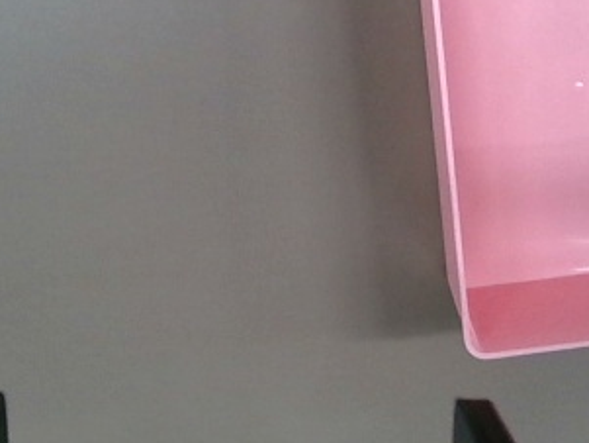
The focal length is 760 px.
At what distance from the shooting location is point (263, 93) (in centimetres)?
57.4

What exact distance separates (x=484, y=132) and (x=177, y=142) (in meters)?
0.24

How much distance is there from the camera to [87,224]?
0.60 meters

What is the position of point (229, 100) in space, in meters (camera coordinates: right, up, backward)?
(-0.050, 0.093, -0.575)

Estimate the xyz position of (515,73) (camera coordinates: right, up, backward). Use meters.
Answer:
(0.169, 0.113, -0.570)

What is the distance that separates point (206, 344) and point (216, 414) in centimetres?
6.2

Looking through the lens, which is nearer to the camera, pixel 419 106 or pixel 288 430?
pixel 419 106

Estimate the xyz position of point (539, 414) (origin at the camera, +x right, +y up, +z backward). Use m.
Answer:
(0.203, -0.158, -0.649)

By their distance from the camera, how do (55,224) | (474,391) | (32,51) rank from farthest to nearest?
(474,391) > (55,224) > (32,51)

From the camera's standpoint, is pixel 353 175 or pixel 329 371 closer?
pixel 353 175

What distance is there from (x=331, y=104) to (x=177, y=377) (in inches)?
10.08

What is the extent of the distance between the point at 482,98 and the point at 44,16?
33.9 centimetres

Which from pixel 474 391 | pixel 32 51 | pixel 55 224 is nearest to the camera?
pixel 32 51

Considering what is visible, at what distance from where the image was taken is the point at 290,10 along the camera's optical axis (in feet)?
1.83

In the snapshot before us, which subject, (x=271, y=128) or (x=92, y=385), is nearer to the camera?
(x=271, y=128)

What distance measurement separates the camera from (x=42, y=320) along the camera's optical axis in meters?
0.62

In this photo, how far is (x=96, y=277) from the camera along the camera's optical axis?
612 mm

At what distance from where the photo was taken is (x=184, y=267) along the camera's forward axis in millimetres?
611

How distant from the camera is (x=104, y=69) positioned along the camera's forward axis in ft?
1.86

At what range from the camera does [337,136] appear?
58.3cm

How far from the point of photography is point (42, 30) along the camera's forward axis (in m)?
0.56

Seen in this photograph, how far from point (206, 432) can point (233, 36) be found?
1.070 ft

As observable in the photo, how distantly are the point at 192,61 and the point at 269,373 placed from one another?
0.26 metres
